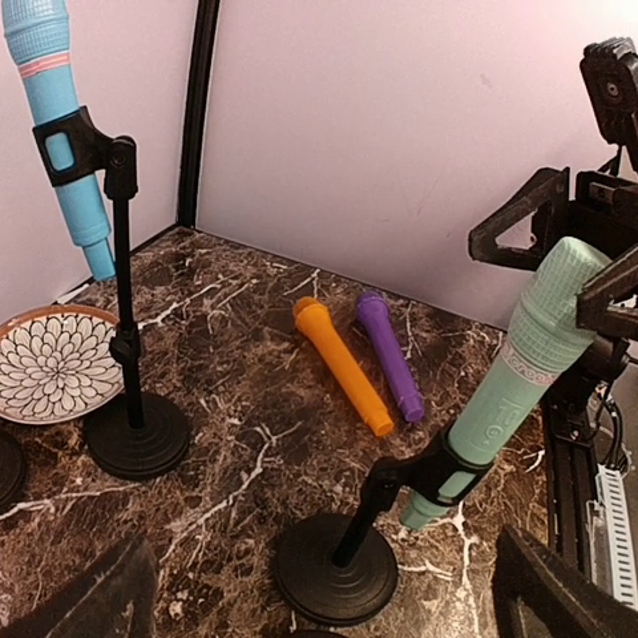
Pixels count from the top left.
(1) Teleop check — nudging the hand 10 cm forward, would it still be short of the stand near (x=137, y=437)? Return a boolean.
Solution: True
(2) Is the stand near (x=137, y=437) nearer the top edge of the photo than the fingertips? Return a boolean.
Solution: True.
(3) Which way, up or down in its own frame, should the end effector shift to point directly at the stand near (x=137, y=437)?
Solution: Down.
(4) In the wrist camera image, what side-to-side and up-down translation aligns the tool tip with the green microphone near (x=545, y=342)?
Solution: Right: 9.7 cm, then up: 0.5 cm.
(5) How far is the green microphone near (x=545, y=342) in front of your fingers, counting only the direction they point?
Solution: 9.9 cm.
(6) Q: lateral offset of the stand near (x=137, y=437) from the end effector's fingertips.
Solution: Left: 18.1 cm.
